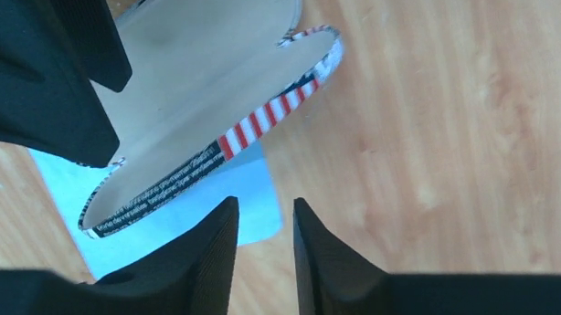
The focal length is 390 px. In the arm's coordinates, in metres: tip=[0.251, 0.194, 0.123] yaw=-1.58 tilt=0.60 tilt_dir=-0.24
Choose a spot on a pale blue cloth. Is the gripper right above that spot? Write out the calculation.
Pale blue cloth: at (241, 179)
Spot straight below the gripper: (244, 137)
Gap right in the picture ~ -0.003 m
Gap up in the picture ~ -0.029 m
Picture right, in the arm's axes = (cos(yaw), sin(yaw)) = (cos(-1.58), sin(-1.58)) = (-0.009, -1.000)
Picture up, in the arm's axes = (-sin(yaw), cos(yaw)) = (1.000, -0.009)
Move = gap right * picture right + gap up * picture up = -0.003 * (-0.009, -1.000) + (-0.029) * (1.000, -0.009) = (-0.029, 0.003) m
Target = tip + move = (0.251, 0.194) + (-0.029, 0.003) = (0.222, 0.197) m
Length of the move = sqrt((-0.029)**2 + 0.003**2) = 0.029 m
Lined up (within 0.02 m)? 0.029 >= 0.02, so no
